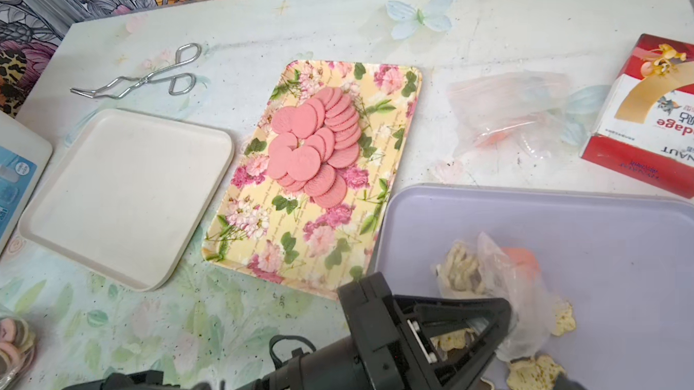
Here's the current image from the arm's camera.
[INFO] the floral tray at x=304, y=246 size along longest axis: 0.29 metres
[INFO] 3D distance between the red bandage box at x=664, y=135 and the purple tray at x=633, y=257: 0.11 metres
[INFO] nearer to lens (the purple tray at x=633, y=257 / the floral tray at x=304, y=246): the purple tray
